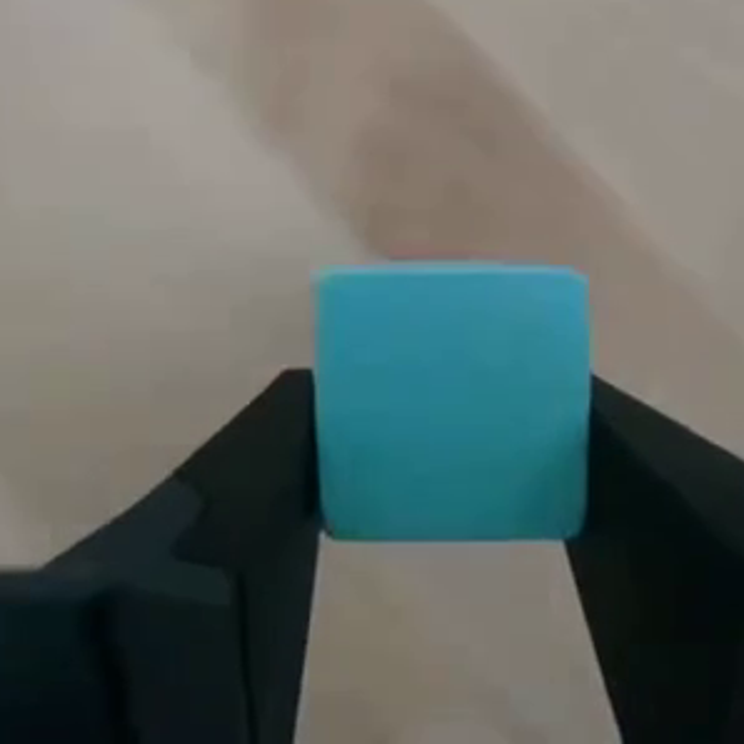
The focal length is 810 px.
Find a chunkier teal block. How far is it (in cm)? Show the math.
Pixel: (453, 340)
Endpoints: (453, 265), (453, 538)
Span in the image = 538 - 265 = 273 px
Physical span ~ 2.8 cm
Distance from the camera = focal length * physical span / span in the image = 810 * 2.8 / 273 = 8.3 cm
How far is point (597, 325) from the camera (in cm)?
17.3
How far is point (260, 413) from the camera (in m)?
0.096
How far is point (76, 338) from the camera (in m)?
0.167
